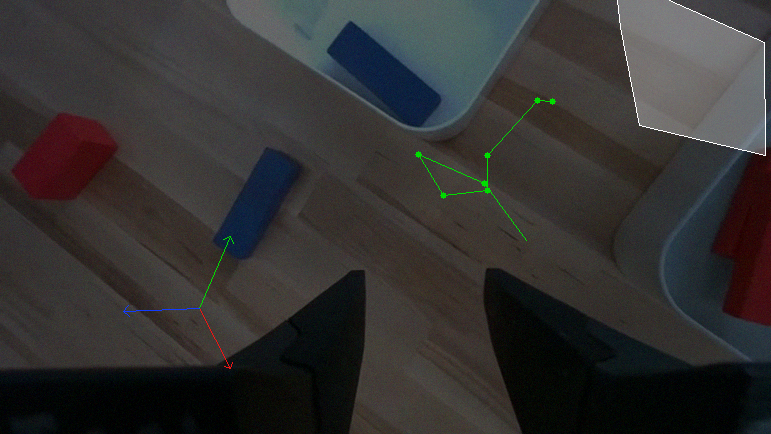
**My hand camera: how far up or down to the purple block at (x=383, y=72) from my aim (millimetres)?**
55 millimeters up

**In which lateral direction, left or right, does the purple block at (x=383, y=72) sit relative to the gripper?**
left

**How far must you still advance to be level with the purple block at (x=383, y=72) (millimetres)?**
about 160 millimeters

